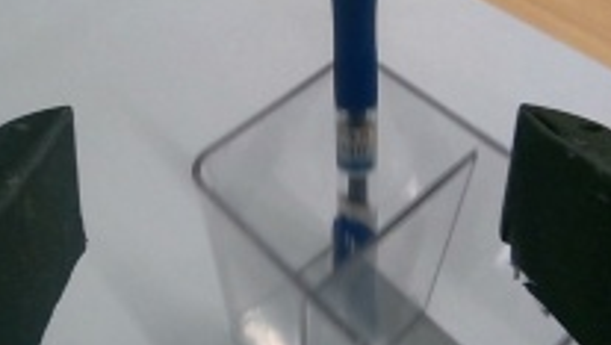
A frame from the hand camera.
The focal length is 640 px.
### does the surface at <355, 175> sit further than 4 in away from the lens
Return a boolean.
True

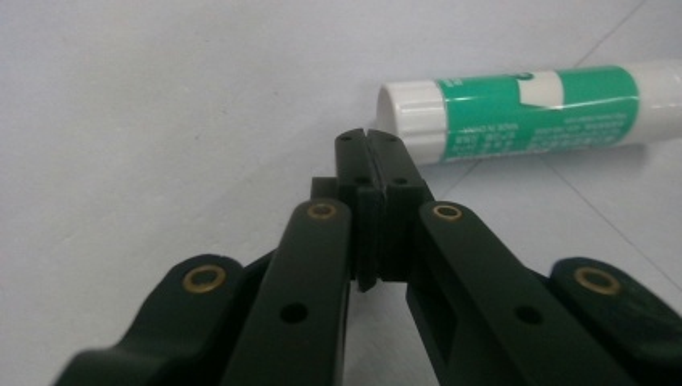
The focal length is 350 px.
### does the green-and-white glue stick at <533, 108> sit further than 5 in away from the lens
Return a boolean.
False

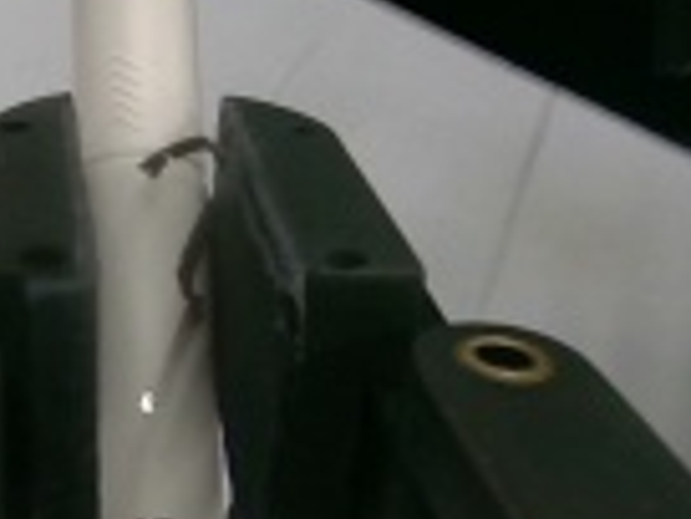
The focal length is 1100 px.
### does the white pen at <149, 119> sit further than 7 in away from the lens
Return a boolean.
False

